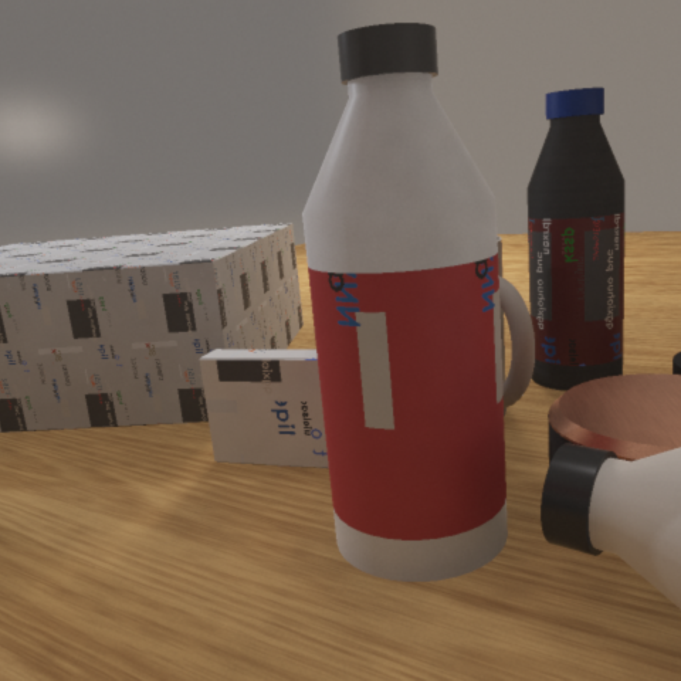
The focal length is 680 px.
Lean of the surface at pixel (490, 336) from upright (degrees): 0
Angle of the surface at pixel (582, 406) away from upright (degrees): 90
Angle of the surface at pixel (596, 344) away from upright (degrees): 0
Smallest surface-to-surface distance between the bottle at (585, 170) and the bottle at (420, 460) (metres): 0.133
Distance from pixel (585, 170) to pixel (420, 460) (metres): 0.211
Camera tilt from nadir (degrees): 76
